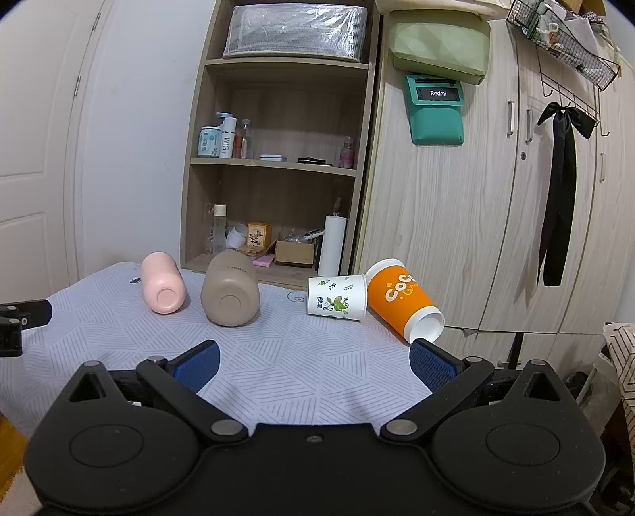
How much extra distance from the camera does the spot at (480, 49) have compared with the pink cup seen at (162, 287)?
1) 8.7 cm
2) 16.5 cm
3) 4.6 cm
1
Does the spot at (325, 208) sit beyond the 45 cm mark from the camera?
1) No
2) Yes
2
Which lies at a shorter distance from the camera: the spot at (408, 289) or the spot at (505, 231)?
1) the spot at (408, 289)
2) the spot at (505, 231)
1
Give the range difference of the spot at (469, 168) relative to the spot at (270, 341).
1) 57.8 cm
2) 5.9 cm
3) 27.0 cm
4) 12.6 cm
3
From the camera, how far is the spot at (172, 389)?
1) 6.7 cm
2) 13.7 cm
1
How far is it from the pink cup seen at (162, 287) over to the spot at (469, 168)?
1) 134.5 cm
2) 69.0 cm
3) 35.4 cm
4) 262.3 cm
2
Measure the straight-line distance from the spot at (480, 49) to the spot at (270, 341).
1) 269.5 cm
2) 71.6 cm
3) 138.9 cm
2
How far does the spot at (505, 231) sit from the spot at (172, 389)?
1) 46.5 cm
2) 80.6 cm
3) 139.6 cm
2
